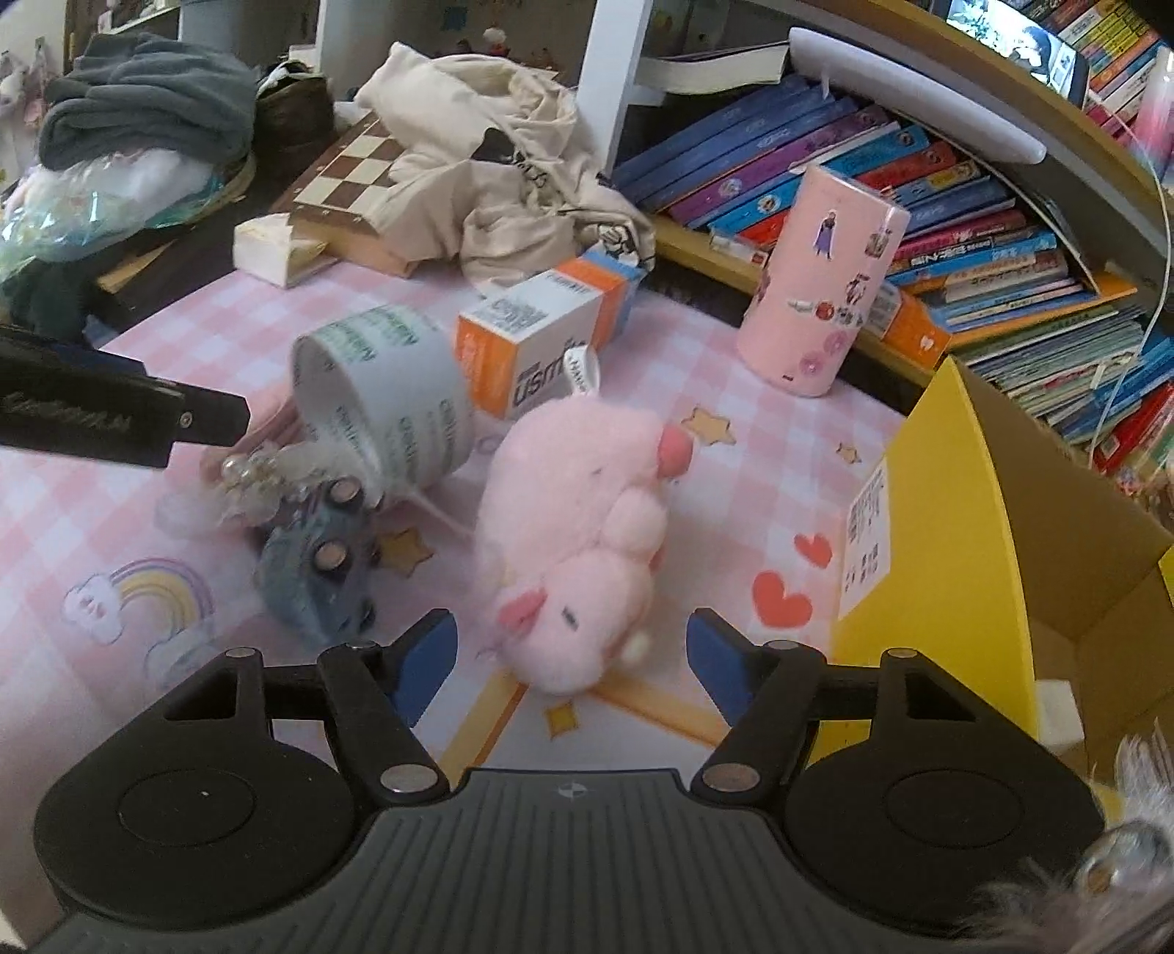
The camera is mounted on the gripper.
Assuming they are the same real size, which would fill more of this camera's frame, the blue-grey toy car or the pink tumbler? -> the blue-grey toy car
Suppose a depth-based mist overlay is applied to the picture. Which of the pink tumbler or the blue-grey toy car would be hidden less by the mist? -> the blue-grey toy car
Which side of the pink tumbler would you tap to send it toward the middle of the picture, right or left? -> right
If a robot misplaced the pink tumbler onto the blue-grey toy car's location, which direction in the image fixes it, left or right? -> right
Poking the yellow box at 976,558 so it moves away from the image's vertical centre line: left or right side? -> left
